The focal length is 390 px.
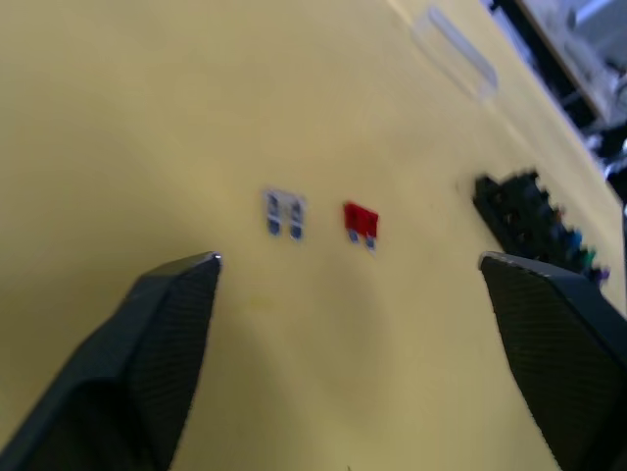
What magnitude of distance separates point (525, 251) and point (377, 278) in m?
0.13

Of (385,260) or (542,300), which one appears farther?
(385,260)

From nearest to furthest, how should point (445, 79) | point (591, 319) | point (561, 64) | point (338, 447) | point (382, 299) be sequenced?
1. point (591, 319)
2. point (338, 447)
3. point (382, 299)
4. point (445, 79)
5. point (561, 64)

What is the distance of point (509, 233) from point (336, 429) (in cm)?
17.9

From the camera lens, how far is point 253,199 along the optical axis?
12.8cm

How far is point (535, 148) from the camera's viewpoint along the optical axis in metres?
0.39

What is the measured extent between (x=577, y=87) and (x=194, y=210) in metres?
1.23

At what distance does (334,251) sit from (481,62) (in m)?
0.29

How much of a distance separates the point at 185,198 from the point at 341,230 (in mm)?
62

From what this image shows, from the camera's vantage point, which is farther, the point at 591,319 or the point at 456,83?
the point at 456,83

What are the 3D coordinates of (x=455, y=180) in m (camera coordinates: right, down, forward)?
(0.088, -0.033, 0.239)

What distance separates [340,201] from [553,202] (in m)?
0.27

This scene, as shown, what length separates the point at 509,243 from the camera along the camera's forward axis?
0.23m

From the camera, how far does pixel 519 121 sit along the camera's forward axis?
1.312 ft

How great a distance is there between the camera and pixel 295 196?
142mm

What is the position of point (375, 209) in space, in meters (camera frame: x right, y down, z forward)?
(0.027, -0.011, 0.171)

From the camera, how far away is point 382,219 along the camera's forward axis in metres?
0.17

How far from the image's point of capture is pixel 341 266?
0.464 feet

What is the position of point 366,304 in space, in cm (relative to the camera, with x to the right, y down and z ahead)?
(1.9, 2.6, 14.0)

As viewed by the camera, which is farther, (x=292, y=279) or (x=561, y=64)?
(x=561, y=64)

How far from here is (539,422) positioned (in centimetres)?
7.5

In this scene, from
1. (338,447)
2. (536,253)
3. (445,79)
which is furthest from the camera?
(445,79)

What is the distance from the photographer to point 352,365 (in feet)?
0.40
